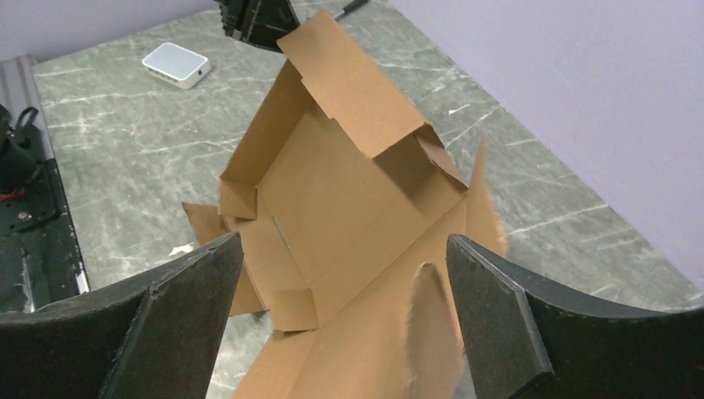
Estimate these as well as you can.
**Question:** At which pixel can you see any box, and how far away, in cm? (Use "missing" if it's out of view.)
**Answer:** (x=332, y=183), 45.2 cm

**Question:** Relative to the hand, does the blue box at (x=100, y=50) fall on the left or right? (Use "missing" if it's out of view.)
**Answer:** missing

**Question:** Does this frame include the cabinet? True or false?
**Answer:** false

